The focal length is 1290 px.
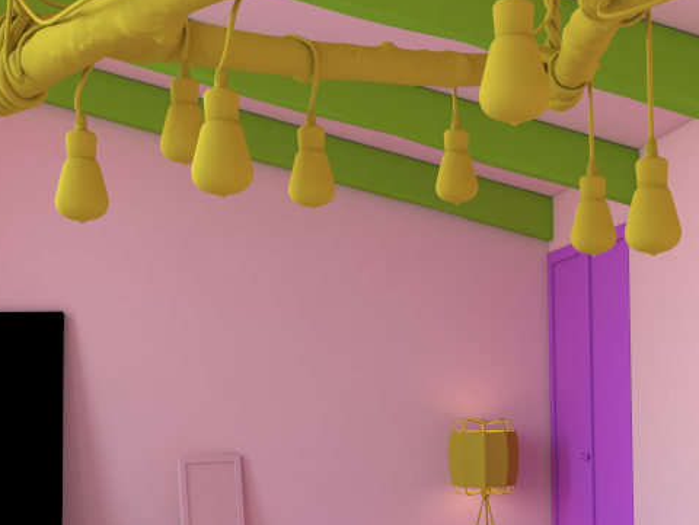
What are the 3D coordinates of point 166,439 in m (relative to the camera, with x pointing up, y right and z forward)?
(-1.13, -1.17, 8.27)

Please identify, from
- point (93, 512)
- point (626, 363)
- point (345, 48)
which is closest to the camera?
point (345, 48)

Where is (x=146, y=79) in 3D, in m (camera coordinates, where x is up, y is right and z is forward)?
(1.13, -1.26, 8.24)

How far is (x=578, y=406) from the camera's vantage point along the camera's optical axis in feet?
26.1

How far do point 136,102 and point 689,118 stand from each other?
12.2 feet

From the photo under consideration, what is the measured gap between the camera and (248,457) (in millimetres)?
8318

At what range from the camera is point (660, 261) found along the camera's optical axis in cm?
649

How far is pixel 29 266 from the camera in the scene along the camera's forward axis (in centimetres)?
828

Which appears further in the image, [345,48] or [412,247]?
[412,247]

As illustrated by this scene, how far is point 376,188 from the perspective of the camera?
8.44 m

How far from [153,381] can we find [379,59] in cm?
566

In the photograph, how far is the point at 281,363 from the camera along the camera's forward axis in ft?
27.6

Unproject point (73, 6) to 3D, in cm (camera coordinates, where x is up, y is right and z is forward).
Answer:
(45, -48, 235)

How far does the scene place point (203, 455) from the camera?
8.29 m

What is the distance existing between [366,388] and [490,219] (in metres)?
1.38

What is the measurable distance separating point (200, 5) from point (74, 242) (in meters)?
6.33

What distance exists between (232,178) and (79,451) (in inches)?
252

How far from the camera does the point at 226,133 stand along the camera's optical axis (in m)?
2.13

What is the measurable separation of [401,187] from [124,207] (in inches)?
69.9

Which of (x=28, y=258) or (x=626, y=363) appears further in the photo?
(x=28, y=258)

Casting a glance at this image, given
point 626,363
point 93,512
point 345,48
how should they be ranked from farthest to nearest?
point 93,512 → point 626,363 → point 345,48

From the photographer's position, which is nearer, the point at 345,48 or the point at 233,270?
the point at 345,48

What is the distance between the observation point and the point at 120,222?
8371 mm
